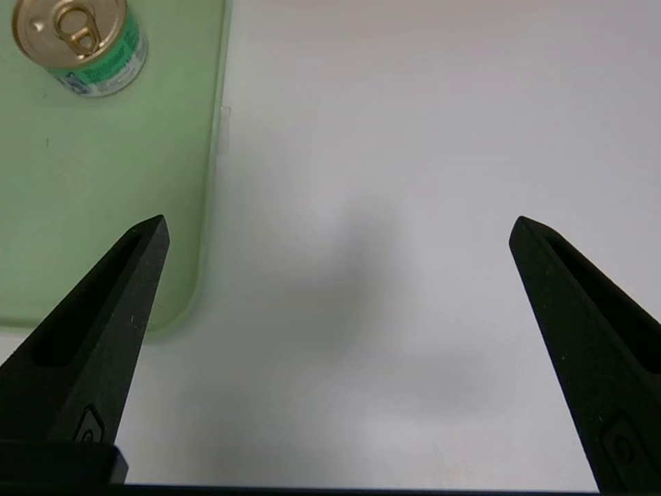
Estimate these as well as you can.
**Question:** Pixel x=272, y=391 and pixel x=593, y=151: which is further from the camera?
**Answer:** Looks like pixel x=593, y=151.

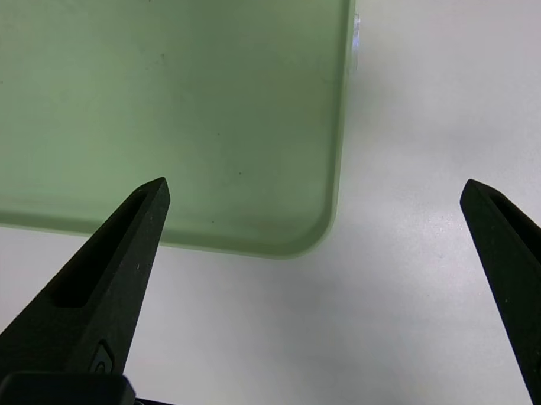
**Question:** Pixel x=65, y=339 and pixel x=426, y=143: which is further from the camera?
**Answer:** Looks like pixel x=426, y=143.

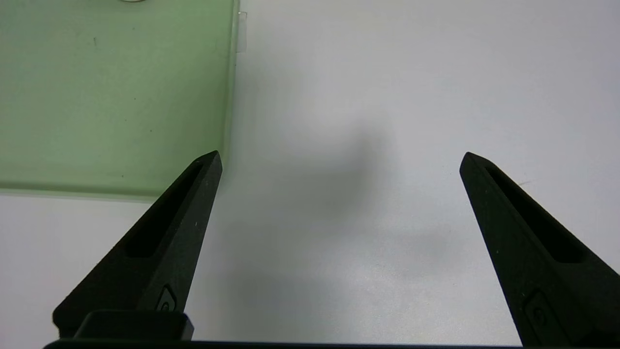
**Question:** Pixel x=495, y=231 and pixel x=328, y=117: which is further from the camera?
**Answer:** Looks like pixel x=328, y=117.

